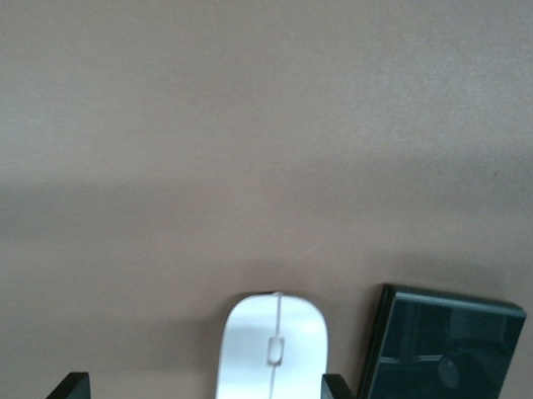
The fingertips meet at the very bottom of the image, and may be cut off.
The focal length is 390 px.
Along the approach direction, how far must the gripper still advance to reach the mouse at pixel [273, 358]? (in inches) 2.1 inches.
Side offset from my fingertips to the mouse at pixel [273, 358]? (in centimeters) 3.4 centimeters to the right.
